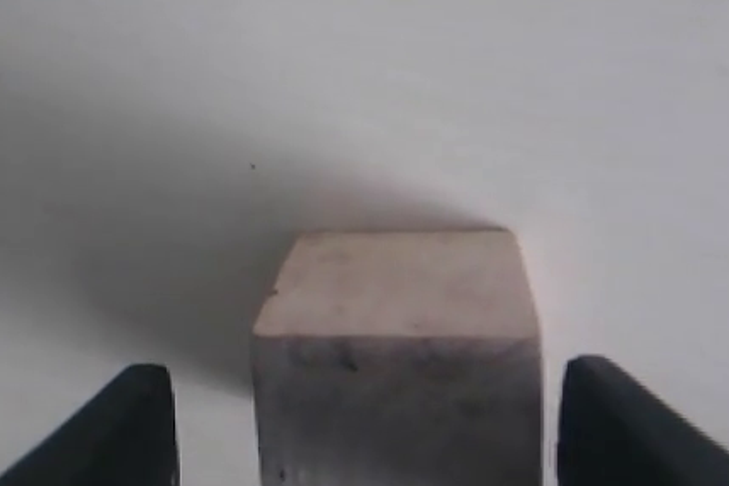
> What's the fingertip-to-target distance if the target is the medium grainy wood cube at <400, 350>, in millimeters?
16 mm
